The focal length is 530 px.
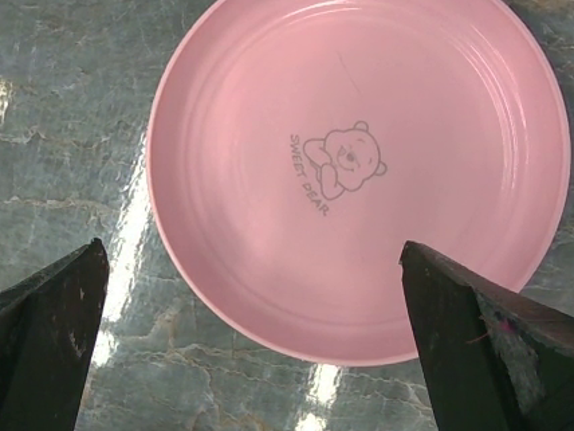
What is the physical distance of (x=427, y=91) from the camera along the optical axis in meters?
0.262

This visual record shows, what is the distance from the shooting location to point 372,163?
0.269m

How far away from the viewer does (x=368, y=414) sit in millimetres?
282

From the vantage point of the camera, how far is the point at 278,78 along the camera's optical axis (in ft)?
0.898

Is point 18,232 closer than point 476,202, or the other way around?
point 476,202

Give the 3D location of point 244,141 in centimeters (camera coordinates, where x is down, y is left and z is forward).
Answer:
(-4.0, 2.3, 27.8)

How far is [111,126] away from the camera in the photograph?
0.297m

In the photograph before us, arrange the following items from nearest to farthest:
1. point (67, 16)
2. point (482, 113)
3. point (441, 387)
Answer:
point (441, 387) < point (482, 113) < point (67, 16)

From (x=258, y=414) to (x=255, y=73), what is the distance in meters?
0.184

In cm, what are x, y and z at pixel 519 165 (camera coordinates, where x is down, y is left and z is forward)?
(-2.3, -10.8, 24.8)

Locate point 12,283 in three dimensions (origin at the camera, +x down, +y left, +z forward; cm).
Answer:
(4.2, 16.7, 31.2)

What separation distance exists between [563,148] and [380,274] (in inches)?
4.03

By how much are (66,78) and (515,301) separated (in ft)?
0.920

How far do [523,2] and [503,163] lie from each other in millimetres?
83

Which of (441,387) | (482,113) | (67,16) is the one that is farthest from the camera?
(67,16)

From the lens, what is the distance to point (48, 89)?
11.89 inches

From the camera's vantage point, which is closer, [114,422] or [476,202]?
[476,202]

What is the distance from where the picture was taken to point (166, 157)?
10.63 inches

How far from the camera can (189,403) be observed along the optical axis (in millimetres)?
297

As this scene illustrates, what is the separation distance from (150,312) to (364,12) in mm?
199

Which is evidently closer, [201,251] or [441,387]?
[441,387]

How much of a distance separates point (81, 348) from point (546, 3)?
26.0 cm

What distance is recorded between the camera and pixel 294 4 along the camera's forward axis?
0.263m
